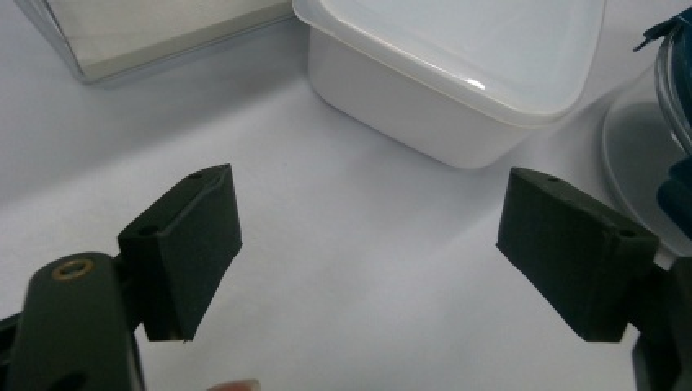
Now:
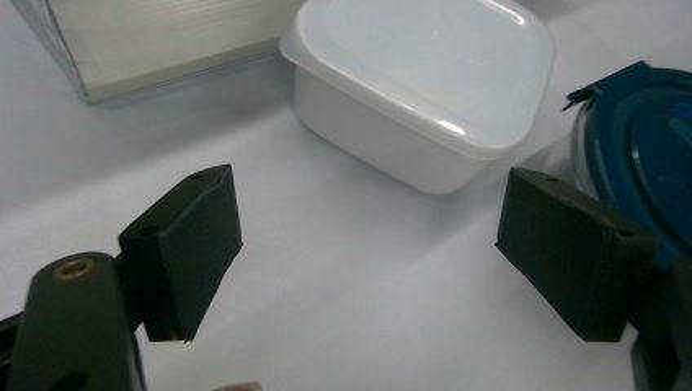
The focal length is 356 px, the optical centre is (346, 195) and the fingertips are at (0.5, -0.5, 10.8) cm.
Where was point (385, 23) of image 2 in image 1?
out of view
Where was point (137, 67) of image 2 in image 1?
[136, 40]
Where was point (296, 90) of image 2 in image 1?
[310, 58]
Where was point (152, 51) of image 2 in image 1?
[151, 21]
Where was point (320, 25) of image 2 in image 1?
out of view
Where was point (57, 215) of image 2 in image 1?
[60, 207]
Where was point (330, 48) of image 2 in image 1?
[351, 5]
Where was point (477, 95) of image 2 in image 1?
[517, 53]
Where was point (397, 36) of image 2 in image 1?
out of view
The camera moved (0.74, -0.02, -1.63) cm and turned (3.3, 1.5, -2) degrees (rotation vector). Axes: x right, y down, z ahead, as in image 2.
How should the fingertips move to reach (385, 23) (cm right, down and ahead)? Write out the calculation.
Same point in image 1: out of view, so can't triangulate
Estimated depth ≈ 17.5 cm
Right of the camera ≈ 2.0 cm
Down from the camera ≈ -8.6 cm
Offset = (right, down, depth) − fingertips = (2.0, -8.6, 17.5) − (0.5, -0.5, 10.8) = (1.5, -8.1, 6.7) cm
Would the fingertips close on that exact spot? no
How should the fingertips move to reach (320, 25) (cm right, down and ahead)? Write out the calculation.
Same point in image 1: out of view, so can't triangulate
Estimated depth ≈ 16.5 cm
Right of the camera = (x − centre x) × depth ÷ focal length = (320 − 346) × 16.5 ÷ 356 = -1.2 cm
Down from the camera = (y − centre y) × depth ÷ focal length = (25 − 195) × 16.5 ÷ 356 = -7.9 cm
Offset = (right, down, depth) − fingertips = (-1.2, -7.9, 16.5) − (0.5, -0.5, 10.8) = (-1.7, -7.4, 5.7) cm
Would the fingertips close on that exact spot? no
